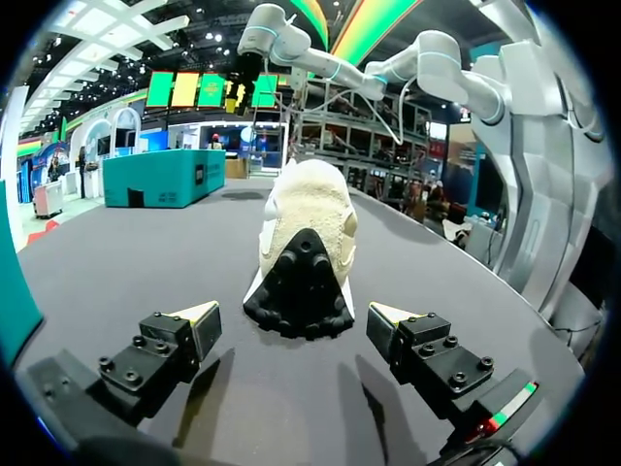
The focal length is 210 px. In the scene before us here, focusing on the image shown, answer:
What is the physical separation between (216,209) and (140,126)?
7.00 metres

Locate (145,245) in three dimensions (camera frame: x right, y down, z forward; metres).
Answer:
(-0.237, 0.021, 0.243)

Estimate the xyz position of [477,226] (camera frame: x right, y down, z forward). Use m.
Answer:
(0.990, -0.024, 0.844)

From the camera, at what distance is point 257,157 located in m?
4.12

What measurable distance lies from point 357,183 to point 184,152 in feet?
8.23

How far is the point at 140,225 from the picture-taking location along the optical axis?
12.04 inches

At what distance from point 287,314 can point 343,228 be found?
7.1 cm

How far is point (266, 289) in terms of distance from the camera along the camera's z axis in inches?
5.57

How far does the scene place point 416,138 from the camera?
2.35 m

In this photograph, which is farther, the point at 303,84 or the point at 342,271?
the point at 303,84

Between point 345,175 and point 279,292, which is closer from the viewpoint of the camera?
point 279,292

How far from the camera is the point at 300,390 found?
0.10 meters

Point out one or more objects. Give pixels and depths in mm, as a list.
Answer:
- beige shoe (306,223): 119 mm

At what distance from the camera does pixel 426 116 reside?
2.24m

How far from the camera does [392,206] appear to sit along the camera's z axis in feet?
9.23

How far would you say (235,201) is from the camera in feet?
1.74

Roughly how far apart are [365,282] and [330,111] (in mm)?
2474

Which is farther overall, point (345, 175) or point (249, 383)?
point (345, 175)
